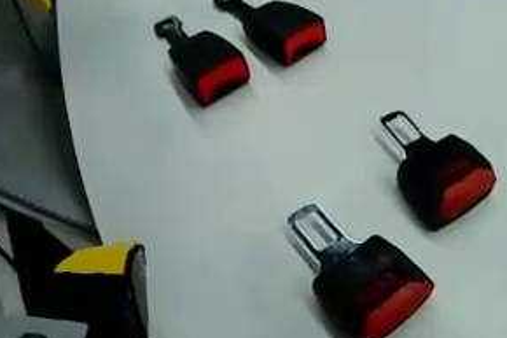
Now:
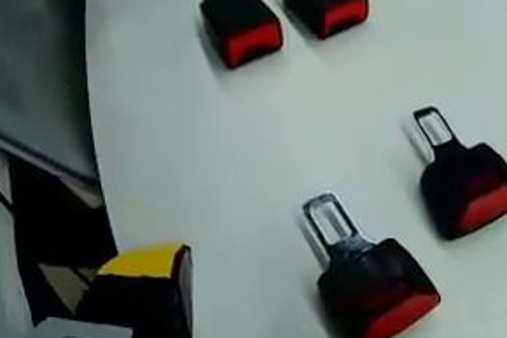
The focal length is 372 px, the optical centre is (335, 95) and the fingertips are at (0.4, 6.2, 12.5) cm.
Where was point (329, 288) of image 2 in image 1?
[324, 291]
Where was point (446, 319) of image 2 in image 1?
[444, 305]
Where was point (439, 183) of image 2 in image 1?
[414, 177]
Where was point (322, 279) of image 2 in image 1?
[316, 283]
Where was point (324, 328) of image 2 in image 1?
[324, 329]
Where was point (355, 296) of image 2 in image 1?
[350, 295]
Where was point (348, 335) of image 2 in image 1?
[350, 333]
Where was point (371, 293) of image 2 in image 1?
[365, 289]
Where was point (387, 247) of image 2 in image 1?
[373, 244]
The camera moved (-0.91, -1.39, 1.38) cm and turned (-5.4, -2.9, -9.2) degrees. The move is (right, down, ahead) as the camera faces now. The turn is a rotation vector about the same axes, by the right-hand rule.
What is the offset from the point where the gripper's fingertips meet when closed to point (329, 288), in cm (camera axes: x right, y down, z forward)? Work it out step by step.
Match in image 1: (324, 291)
Lens distortion: noticeable, but triangulation still works here
With the camera's turn undone = (324, 291) rotated by (5.4, 2.9, 9.2) degrees = (316, 245)
Disparity in y = 245 − 288 = -43 px
Pixels from centre = 245 − 95 = 150 px
Depth = (focal length × move down − pixels from centre × move ahead) ÷ disparity = (372 × (-1.39) − 150 × 1.38) ÷ (-43) = (-517.08 − 207) ÷ (-43) = -724.08 ÷ (-43) = 16.8 cm
Right of the camera ≈ -0.3 cm
Down from the camera ≈ 9.6 cm
From the fingertips = (right, down, depth) − fingertips = (-0.3, 9.6, 16.8) − (0.4, 6.2, 12.5) = (-0.7, 3.4, 4.3) cm
If I closed now, would that point be between the fingertips? no
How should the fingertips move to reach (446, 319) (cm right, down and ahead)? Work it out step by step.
Match in image 1: (444, 305)
Lens distortion: too large to triangulate
Depth by eye ≈ 17.0 cm
Right of the camera ≈ 6.1 cm
Down from the camera ≈ 12.2 cm
From the fingertips = (right, down, depth) − fingertips = (6.1, 12.2, 17.0) − (0.4, 6.2, 12.5) = (5.7, 6.0, 4.5) cm
If I closed now, would that point be between the fingertips? no
